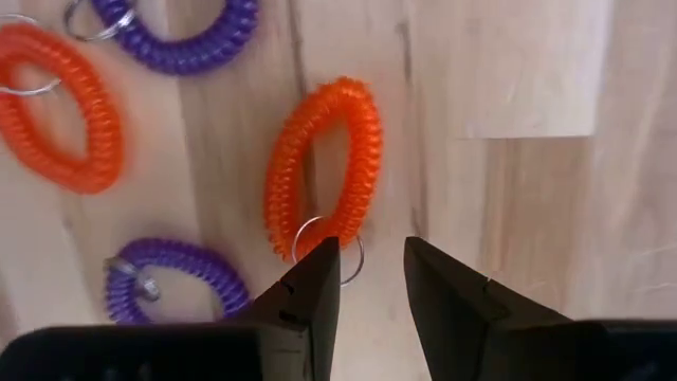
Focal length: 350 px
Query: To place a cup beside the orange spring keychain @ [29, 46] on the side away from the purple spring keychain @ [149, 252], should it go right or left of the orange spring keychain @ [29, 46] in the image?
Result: left
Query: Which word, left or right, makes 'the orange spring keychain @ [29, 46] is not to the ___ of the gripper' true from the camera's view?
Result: right
